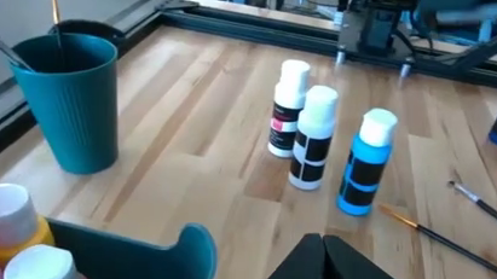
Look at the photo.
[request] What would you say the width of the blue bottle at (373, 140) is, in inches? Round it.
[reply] Around 1 in across.
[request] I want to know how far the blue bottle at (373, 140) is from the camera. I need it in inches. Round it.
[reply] 13 in from the camera.
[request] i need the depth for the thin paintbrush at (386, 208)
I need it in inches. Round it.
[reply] Close to 15 in.
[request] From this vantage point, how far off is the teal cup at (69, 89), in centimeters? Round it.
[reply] That's 30 cm.
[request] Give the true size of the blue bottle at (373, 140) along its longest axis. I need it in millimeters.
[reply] It comes to about 101 mm.
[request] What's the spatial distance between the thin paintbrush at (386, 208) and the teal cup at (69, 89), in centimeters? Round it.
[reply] About 29 cm apart.
